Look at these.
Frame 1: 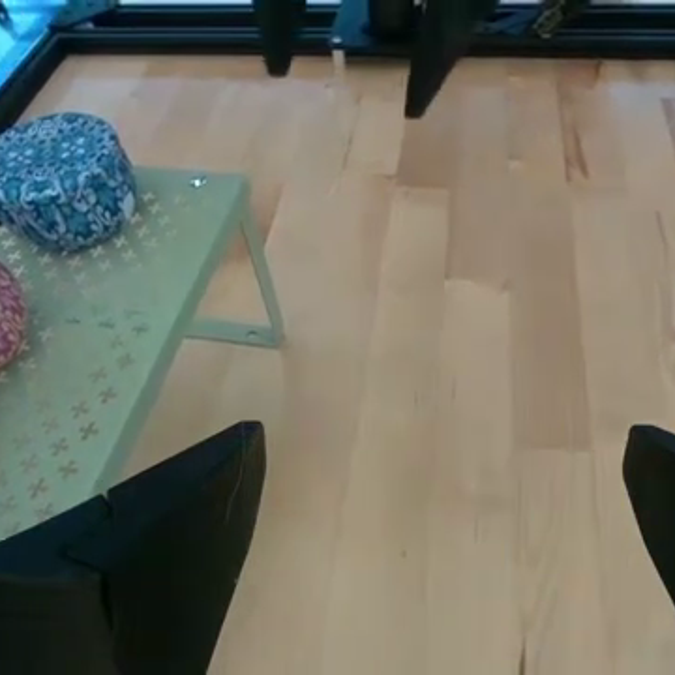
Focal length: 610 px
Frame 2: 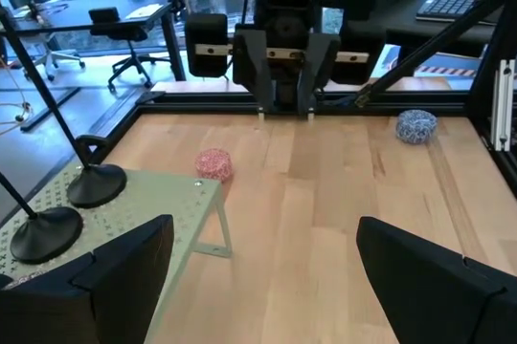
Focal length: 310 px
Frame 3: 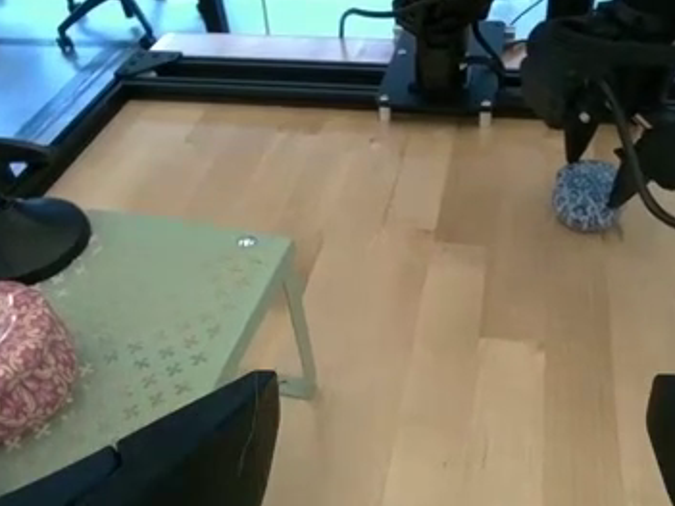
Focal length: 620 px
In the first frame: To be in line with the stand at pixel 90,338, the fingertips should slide 13.5 cm to the left.
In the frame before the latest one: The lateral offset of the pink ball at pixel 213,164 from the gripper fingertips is 4.9 cm to the left.
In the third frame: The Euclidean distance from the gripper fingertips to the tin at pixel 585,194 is 44.6 cm.
